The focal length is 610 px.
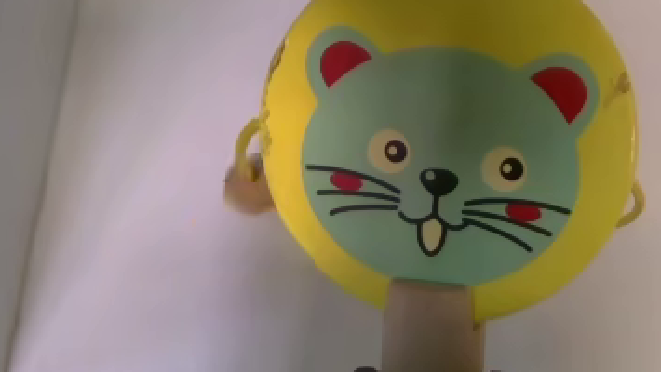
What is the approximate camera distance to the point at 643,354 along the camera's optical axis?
0.398 ft

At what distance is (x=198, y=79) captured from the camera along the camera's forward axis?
0.144 m

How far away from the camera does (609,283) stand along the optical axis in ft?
0.413

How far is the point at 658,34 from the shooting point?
13.9 centimetres

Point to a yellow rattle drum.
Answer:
(449, 227)

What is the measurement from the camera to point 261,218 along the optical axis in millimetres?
134

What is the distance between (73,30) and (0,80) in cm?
2.5

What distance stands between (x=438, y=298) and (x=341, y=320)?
4.5 centimetres

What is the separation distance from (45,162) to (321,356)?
0.072m

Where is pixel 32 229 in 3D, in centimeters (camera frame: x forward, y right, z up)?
(13.8, -6.1, -0.9)

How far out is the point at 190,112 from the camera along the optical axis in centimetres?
14.2

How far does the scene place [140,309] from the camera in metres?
0.131

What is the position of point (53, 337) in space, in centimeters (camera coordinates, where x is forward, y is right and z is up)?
(13.1, -5.4, -3.0)

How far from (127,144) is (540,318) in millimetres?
97

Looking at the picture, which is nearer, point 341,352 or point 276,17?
point 341,352

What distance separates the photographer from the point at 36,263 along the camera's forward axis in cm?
13.6
